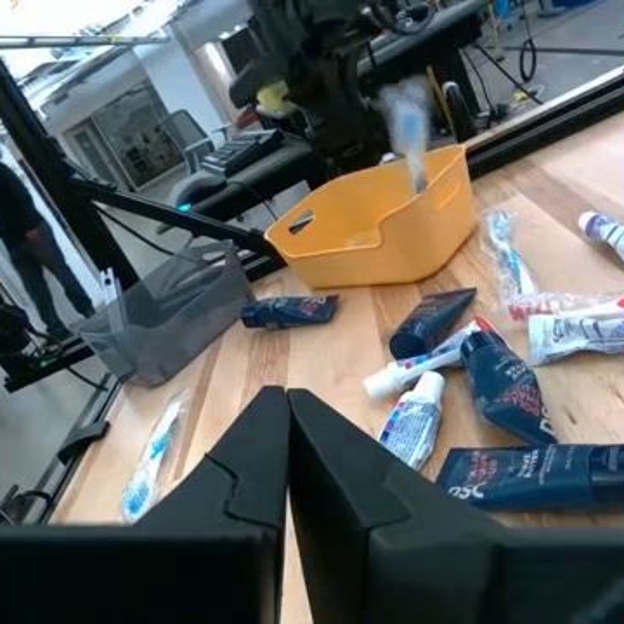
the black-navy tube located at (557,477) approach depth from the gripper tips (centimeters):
11
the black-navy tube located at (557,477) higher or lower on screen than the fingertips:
lower
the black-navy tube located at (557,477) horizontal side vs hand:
right
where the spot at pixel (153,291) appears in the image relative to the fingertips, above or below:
above
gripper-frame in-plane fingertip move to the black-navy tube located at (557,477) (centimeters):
right: 13, then down: 10
